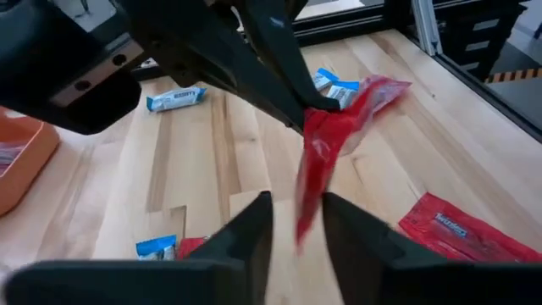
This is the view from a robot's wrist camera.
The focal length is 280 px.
> If I drew a straight line from point (68, 182) to point (400, 182), how long would it be, in cm?
37
> Out of point (48, 239) and point (191, 94), which one is the farther away?
point (191, 94)
> i need the depth for point (279, 280)
I need it in cm.
22
> What's the distance from my viewpoint to point (68, 182), in cm?
32
> Is the distance from the camera to point (86, 280) smaller than the distance from the camera to point (400, 182)? Reply YES or NO.
YES
> Give the depth of point (151, 15) relative to the camera. I need it in cm.
10
> What's the spatial distance between point (86, 280) and point (48, 239), in cm?
31
> how far is it point (151, 15) to point (191, 94)
I need it in cm.
30
